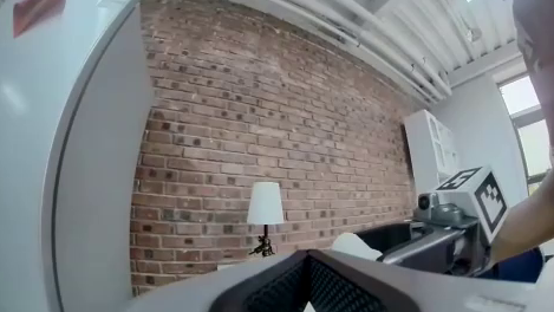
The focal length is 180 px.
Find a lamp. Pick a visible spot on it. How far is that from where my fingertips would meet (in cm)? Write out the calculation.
Where the fingertips would meet: pixel (311, 247), depth: about 11.0 cm
Lamp: pixel (266, 210), depth: about 69.9 cm
Forward = object depth - fingertip depth = 69.9 - 11.0 = 58.9 cm
Right of the fingertips: about -14.1 cm
Down from the fingertips: about 12.9 cm
Distance = sqrt(forward^2 + right^2 + down^2) = sqrt(58.9^2 + (-14.1)^2 + 12.9^2) = 61.9 cm
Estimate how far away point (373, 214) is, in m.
1.30
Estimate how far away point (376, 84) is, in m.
1.76
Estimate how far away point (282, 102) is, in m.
1.10
